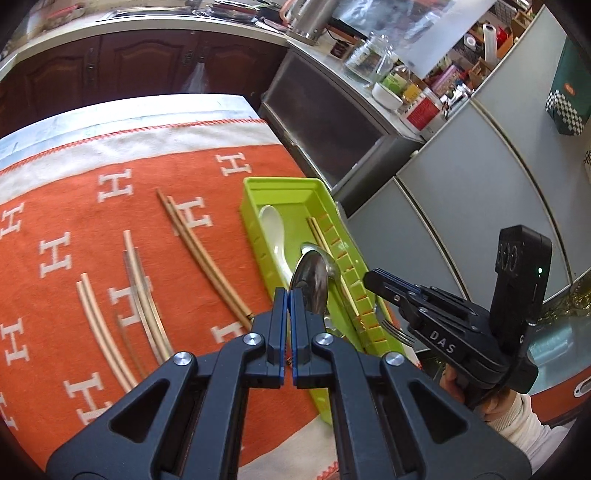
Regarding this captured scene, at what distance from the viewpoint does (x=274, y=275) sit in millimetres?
222

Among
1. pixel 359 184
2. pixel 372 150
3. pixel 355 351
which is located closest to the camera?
pixel 355 351

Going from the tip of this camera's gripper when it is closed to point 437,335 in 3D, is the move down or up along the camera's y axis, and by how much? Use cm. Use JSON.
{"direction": "down", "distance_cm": 2.8}

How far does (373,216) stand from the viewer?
69.5 cm

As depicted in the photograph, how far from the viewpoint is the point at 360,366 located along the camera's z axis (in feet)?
0.213

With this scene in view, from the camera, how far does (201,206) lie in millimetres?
261

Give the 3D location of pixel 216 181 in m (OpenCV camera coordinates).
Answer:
(-0.099, -0.069, 0.292)

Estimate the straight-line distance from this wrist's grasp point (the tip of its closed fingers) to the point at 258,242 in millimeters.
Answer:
122

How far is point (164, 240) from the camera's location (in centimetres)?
21.8

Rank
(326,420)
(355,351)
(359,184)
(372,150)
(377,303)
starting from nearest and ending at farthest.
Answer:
(355,351)
(326,420)
(377,303)
(372,150)
(359,184)

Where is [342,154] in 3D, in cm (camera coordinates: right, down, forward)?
(17.5, -25.6, 70.6)

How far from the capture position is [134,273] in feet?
0.599

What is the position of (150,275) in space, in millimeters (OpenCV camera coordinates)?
(-138, 43, 193)

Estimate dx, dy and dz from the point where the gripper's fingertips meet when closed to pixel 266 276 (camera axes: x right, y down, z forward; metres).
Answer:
(-0.025, 0.014, 0.113)

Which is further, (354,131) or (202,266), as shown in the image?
(354,131)

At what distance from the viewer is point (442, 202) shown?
0.509m

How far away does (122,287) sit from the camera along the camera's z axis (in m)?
0.172

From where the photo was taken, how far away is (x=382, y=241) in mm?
684

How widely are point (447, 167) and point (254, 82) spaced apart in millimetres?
849

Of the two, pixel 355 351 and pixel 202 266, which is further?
pixel 202 266

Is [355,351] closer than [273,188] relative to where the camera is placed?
Yes

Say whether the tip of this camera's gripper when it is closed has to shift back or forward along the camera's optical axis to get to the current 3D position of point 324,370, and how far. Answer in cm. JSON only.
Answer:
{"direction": "back", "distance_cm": 6.2}

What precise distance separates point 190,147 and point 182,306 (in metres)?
0.229

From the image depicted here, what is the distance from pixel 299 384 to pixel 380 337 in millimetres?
224

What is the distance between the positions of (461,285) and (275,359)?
0.662m

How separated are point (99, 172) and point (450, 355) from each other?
392mm
